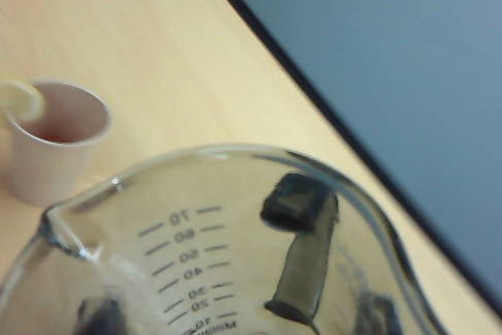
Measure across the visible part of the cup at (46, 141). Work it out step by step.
True size ≈ 10.5 cm
Edge pixels: (15, 194), (80, 87)
Size in pixels = √((80 − 15)² + (194 − 87)²) = 125 px
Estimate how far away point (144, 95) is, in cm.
57.2
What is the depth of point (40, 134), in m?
0.411
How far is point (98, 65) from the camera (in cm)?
56.8
